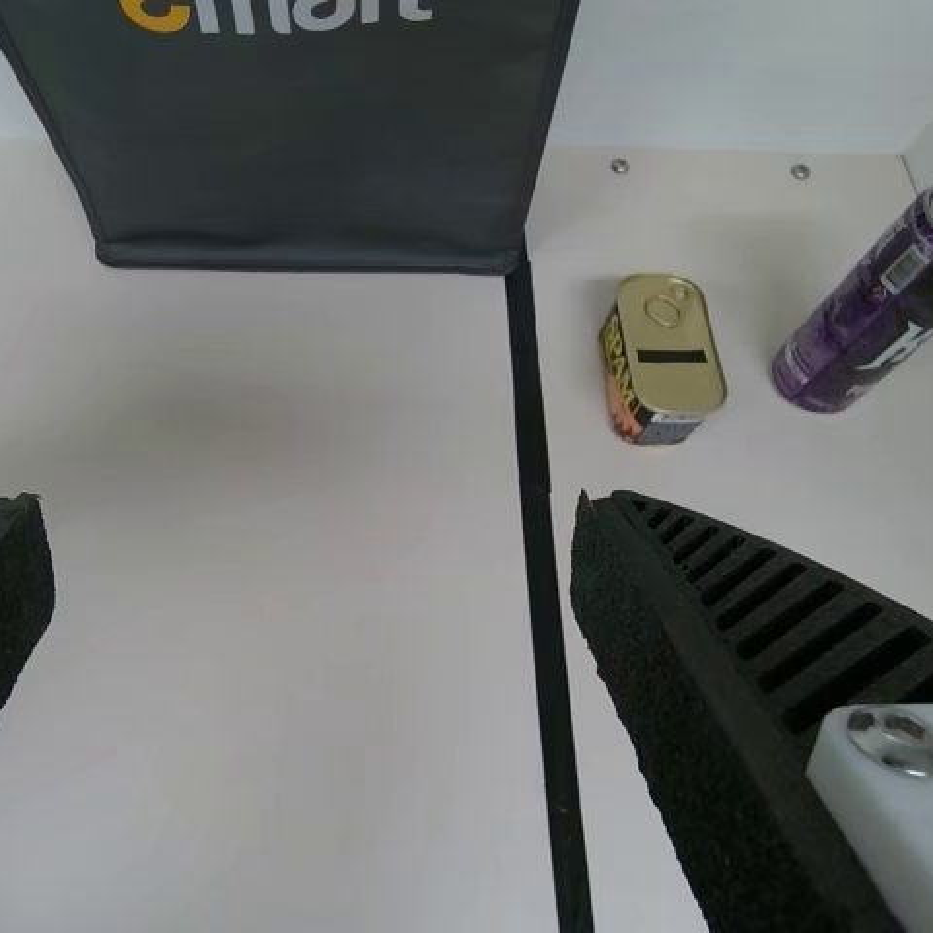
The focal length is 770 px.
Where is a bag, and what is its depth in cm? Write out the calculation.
Pixel: (234, 135)
Edges: (51, 137), (545, 137)
Size in pixels = 545 − 51 = 494 px
Actual size ≈ 29.3 cm
Depth = focal length × actual size ÷ size in pixels = 770 × 29.3 ÷ 494 = 45.7 cm
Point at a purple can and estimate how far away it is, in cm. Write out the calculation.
Pixel: (920, 276)
Edges: (859, 260), (932, 333)
Size in pixels = √((932 − 859)² + (333 − 260)²) = 103 px
Actual size ≈ 5.4 cm
Depth = focal length × actual size ÷ size in pixels = 770 × 5.4 ÷ 103 = 40.4 cm
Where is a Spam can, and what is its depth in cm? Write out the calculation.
Pixel: (661, 358)
Edges: (650, 275), (674, 442)
Size in pixels = √((674 − 650)² + (442 − 275)²) = 169 px
Actual size ≈ 10.9 cm
Depth = focal length × actual size ÷ size in pixels = 770 × 10.9 ÷ 169 = 49.7 cm
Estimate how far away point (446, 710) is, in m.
0.42
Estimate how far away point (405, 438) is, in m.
0.49
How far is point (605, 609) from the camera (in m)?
0.10
